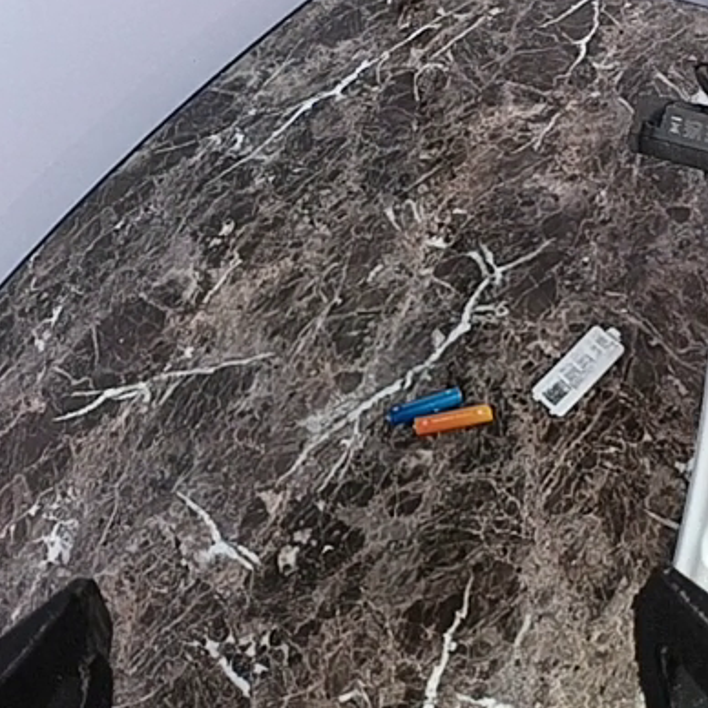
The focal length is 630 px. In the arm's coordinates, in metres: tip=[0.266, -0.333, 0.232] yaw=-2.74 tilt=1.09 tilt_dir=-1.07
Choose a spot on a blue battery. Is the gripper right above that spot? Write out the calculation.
Blue battery: at (446, 400)
Where the gripper would land: (464, 670)
Error right in the image ≈ 0.001 m
Error up in the image ≈ 0.146 m
Image right, in the arm's axes = (cos(yaw), sin(yaw)) = (cos(-2.74), sin(-2.74)) = (-0.920, -0.391)
Image up, in the arm's axes = (-sin(yaw), cos(yaw)) = (0.391, -0.920)
Move = error right · image right + error up · image up = 0.001 · (-0.920, -0.391) + 0.146 · (0.391, -0.920) = (0.056, -0.135) m
Goal = tip + move = (0.266, -0.333) + (0.056, -0.135) = (0.322, -0.468) m
Distance to move = √(0.056² + (-0.135)²) = 0.146 m
Lined up (within 0.02 m)? 0.146 ≥ 0.02, so no
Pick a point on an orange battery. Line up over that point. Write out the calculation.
Orange battery: at (478, 415)
Where the gripper would land: (464, 670)
Error right in the image ≈ 0.018 m
Error up in the image ≈ 0.136 m
Image right, in the arm's axes = (cos(yaw), sin(yaw)) = (cos(-2.74), sin(-2.74)) = (-0.920, -0.391)
Image up, in the arm's axes = (-sin(yaw), cos(yaw)) = (0.391, -0.920)
Move = error right · image right + error up · image up = 0.018 · (-0.920, -0.391) + 0.136 · (0.391, -0.920) = (0.037, -0.132) m
Goal = tip + move = (0.266, -0.333) + (0.037, -0.132) = (0.303, -0.465) m
Distance to move = √(0.037² + (-0.132)²) = 0.137 m
Lined up already (within 0.02 m)? 0.137 ≥ 0.02, so no
